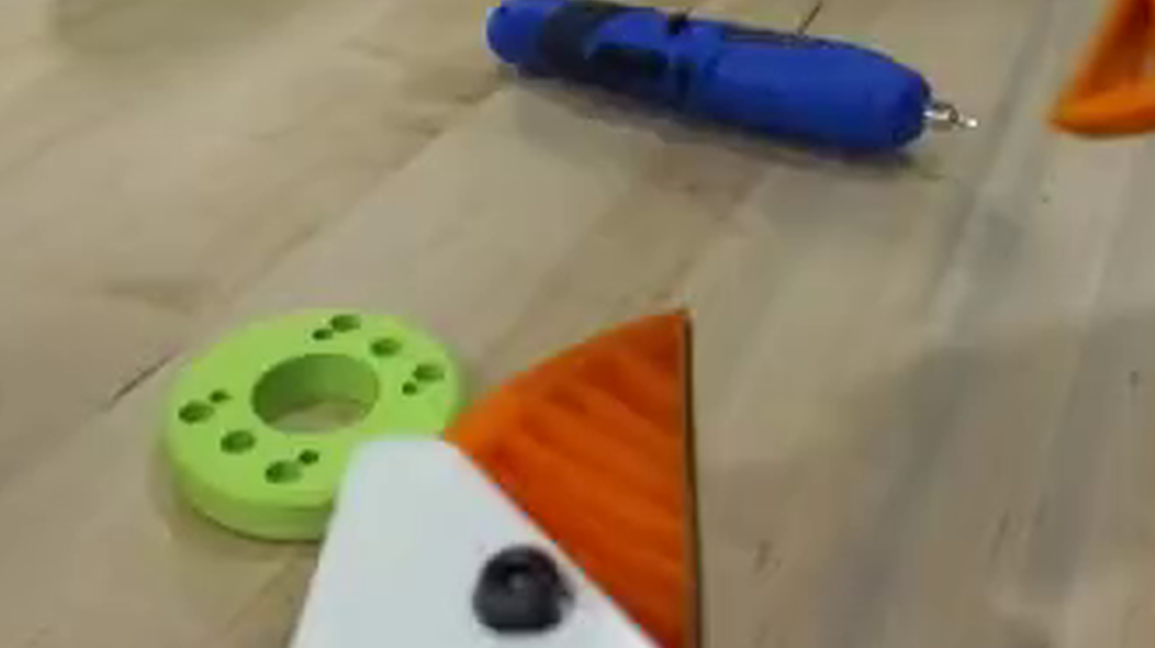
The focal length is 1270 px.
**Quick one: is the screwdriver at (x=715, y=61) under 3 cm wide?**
no

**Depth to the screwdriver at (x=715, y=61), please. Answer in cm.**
56.8 cm

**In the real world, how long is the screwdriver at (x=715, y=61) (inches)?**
9.1 in

